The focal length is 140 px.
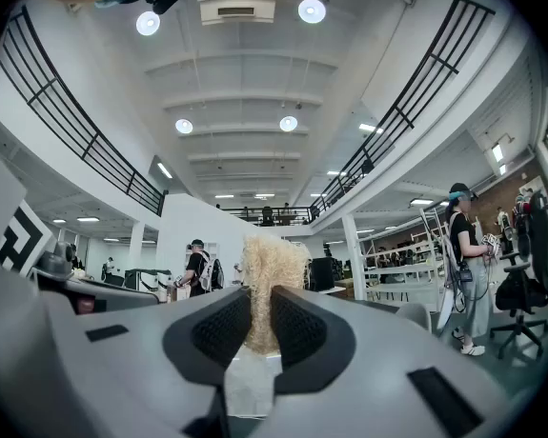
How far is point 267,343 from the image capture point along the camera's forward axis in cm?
9.7

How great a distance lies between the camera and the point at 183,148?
4.518 metres

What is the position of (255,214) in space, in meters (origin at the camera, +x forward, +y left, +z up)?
(5.888, 0.749, 0.179)

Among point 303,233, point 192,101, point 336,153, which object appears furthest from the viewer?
point 303,233

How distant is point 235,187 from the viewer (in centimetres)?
681.9

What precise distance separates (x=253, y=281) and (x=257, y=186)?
23.664 ft

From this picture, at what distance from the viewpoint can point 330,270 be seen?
1.957 metres

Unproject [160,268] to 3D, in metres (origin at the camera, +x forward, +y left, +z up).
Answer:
(3.115, 3.050, -1.366)

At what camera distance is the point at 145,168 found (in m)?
3.233

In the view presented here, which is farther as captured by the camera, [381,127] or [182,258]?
[182,258]

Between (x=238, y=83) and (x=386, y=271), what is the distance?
239.82 inches

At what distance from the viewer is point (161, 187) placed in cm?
428.9

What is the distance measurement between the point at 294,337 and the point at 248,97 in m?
4.927

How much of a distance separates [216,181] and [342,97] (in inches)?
231.77

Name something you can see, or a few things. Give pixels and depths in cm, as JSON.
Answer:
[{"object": "sponge", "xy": [266, 271], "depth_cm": 10.1}]

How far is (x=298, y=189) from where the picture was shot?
6577 mm

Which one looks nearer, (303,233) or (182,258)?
(182,258)

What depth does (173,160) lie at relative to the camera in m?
4.210
